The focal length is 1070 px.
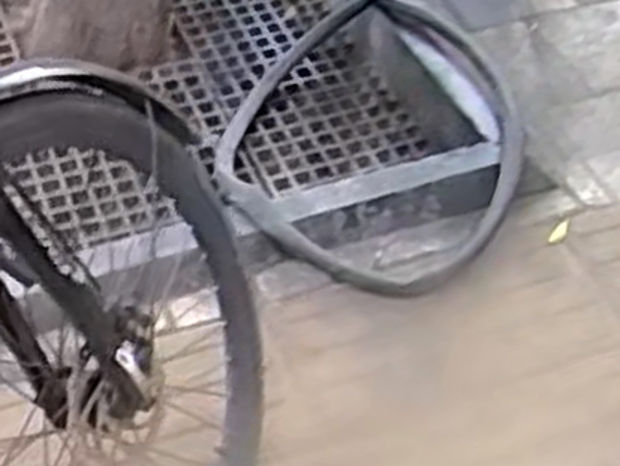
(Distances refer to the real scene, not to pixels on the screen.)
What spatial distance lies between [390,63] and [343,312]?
609 millimetres

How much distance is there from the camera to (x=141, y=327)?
1.092 meters

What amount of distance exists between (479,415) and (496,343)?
0.419ft

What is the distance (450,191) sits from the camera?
1709 mm

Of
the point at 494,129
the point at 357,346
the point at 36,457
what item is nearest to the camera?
the point at 36,457

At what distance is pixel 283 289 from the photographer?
5.178ft

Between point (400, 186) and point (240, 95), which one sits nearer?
point (400, 186)

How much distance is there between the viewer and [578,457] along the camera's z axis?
1.395 meters

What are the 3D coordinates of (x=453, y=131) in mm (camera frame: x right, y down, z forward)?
(239, -171, 1802)

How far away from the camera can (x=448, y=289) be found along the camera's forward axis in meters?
1.591

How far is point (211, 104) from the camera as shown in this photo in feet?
6.403

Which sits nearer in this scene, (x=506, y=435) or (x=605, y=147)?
(x=506, y=435)

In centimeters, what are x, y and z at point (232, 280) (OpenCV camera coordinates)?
(-9.4, 5.8, 130.1)

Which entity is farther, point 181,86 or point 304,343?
point 181,86

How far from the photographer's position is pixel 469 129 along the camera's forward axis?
1.784 metres

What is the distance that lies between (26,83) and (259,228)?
58.3cm

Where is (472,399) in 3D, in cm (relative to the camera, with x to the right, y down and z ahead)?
(22.3, 22.8, 147.3)

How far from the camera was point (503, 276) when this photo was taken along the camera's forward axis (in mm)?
1624

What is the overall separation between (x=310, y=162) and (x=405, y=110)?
0.206 m

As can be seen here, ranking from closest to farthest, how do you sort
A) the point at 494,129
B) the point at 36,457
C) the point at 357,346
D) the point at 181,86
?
the point at 36,457 → the point at 357,346 → the point at 494,129 → the point at 181,86

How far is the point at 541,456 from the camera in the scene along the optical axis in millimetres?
1404

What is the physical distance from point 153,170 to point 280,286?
1.508 ft

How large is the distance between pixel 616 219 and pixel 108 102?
36.05 inches
